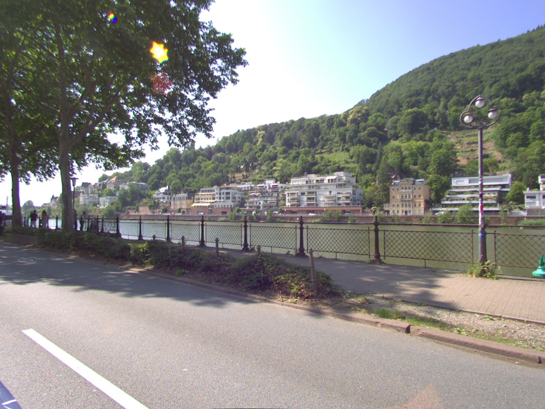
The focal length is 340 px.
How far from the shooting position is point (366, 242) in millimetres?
9911

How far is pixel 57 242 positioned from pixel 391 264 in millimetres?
12726

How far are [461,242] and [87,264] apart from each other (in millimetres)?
10635

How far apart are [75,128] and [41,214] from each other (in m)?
7.93

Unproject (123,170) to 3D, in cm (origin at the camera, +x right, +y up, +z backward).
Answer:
(-1383, 309, -3070)

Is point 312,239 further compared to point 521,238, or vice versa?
point 312,239

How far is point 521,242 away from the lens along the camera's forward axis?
772 centimetres

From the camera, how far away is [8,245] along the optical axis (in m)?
16.4

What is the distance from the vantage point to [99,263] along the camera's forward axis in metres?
10.4

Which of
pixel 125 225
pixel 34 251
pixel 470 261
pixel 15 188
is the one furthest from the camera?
pixel 15 188

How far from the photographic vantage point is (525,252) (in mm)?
7719

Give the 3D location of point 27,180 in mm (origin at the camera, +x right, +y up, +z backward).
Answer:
(-35955, 3457, -47581)

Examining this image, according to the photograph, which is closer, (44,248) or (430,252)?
(430,252)

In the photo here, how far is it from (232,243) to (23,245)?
36.3 feet

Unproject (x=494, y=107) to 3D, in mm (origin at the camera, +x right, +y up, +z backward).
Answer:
(4717, 2012, -7564)

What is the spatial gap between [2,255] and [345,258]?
1254 cm

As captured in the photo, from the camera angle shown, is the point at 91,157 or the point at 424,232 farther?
the point at 91,157

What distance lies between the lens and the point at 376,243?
9603 millimetres

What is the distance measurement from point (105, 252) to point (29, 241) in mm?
8140

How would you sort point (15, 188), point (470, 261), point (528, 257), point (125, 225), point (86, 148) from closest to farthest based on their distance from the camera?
point (528, 257), point (470, 261), point (125, 225), point (15, 188), point (86, 148)

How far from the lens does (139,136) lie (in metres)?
24.1

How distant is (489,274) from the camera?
7.64 meters

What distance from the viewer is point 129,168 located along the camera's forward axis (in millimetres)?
30557
